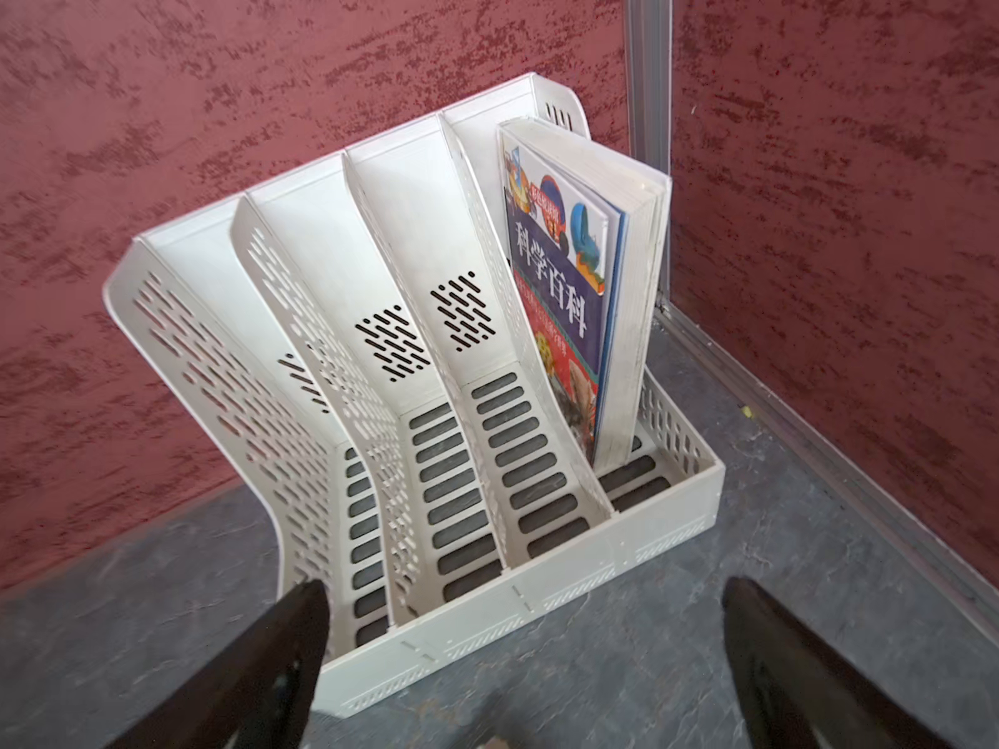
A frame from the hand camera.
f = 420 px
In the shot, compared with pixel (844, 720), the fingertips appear higher.
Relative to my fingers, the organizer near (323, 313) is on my left.
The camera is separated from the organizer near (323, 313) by 378 millimetres.
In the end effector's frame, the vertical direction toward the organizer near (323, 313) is down.
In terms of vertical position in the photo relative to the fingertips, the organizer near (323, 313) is further up.
